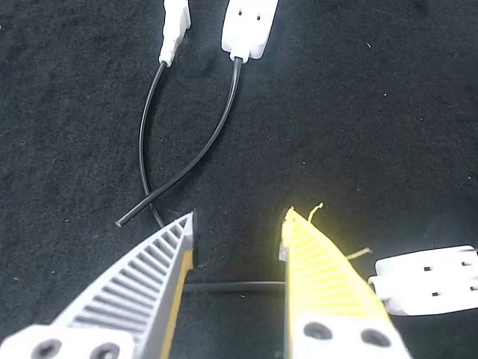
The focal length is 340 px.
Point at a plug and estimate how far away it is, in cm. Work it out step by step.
Pixel: (249, 18)
Edges: (224, 23), (268, 33)
Size in the image = sqrt((268 - 224)**2 + (33 - 23)**2) = 45 px
Physical size ~ 3.1 cm
Depth = focal length * physical size / size in the image = 340 * 3.1 / 45 = 23.4 cm
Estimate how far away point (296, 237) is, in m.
0.113
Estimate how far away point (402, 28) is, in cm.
26.6
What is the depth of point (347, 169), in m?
0.209
